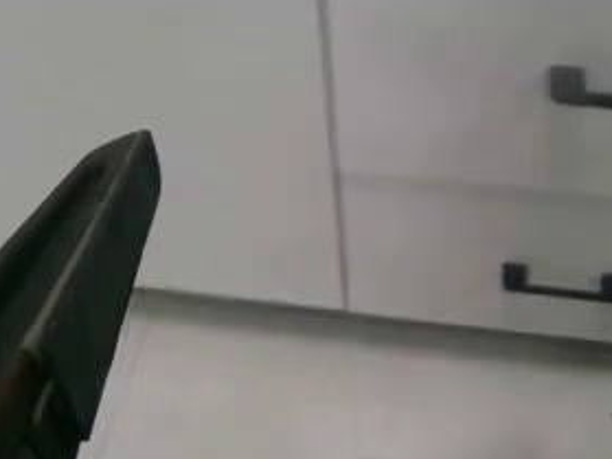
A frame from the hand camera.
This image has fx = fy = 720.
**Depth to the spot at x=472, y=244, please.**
Around 52.2 cm.

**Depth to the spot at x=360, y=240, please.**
Around 53.6 cm.

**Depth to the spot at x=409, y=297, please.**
Around 59.1 cm.

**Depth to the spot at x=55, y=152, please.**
Around 49.8 cm.

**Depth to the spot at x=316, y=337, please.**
Around 72.7 cm.

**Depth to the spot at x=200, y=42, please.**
Around 40.0 cm.

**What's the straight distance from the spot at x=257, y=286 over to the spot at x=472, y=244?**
roughly 18.9 cm

